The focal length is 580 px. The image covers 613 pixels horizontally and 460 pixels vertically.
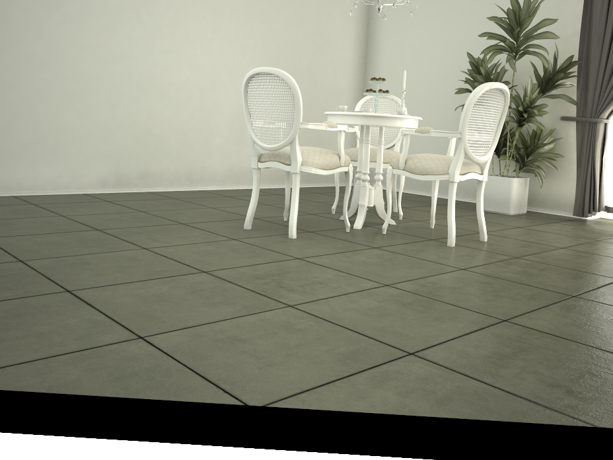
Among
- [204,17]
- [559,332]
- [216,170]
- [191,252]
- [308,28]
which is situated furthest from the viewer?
[308,28]

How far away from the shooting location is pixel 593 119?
5.07m

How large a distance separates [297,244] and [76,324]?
5.64 ft

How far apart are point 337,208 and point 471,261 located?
82.3 inches

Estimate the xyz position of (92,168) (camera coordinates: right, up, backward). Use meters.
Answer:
(-1.94, 0.56, -5.32)

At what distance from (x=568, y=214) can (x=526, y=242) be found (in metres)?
1.93

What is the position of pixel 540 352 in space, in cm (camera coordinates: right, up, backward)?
(77, -40, -195)

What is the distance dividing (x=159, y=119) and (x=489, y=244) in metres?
3.41

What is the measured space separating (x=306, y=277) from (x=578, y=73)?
3951 mm

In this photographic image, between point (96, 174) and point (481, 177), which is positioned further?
point (96, 174)

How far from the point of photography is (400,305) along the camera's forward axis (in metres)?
2.39

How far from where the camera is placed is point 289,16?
21.4 feet

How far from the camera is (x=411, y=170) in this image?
151 inches

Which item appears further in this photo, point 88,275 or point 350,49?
point 350,49

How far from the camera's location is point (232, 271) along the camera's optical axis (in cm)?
278

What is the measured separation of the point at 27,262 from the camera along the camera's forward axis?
2.74 m

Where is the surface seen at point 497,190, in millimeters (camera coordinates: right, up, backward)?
(1843, 377, -5574)

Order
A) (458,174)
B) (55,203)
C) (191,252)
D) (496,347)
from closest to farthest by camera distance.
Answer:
1. (496,347)
2. (191,252)
3. (458,174)
4. (55,203)

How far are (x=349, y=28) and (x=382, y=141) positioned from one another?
340cm

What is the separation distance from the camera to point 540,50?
18.8ft

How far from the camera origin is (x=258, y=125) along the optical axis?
376cm

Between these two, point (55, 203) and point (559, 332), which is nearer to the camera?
point (559, 332)

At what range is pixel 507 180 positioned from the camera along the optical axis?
216 inches
